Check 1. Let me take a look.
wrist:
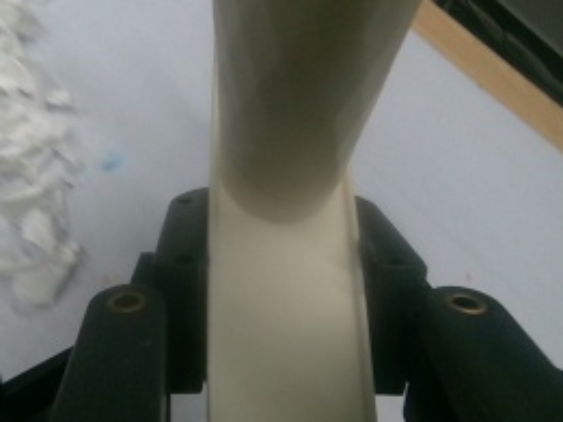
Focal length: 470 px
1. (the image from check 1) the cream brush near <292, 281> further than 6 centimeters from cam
yes
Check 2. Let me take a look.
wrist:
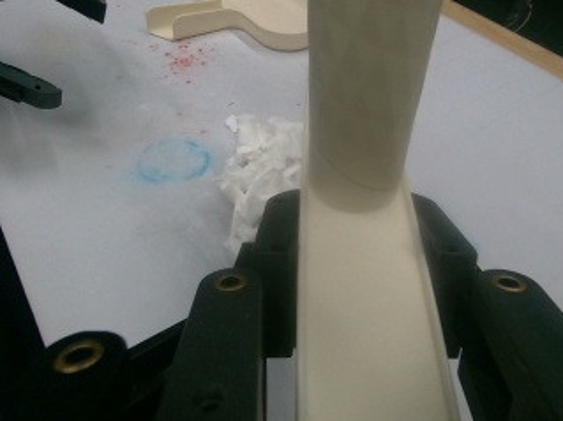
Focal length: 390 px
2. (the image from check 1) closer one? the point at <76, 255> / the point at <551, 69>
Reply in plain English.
Pretty sure it's the point at <76, 255>.
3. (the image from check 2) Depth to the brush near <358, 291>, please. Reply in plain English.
Roughly 7.9 centimeters from the viewpoint.
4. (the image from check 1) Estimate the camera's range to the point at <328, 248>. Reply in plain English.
I'd estimate 9.1 centimeters.
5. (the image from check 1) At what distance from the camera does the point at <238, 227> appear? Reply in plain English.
9.2 centimeters from the camera.
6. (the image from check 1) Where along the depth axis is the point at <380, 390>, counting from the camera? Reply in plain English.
Close to 8.4 centimeters.
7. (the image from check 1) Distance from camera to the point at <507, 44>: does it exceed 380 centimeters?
no
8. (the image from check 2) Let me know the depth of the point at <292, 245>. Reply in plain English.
8.5 centimeters from the camera.
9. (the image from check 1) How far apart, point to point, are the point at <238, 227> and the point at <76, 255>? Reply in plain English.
About 13.0 centimeters.
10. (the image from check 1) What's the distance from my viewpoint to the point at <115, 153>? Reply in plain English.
Depth: 22.5 centimeters.
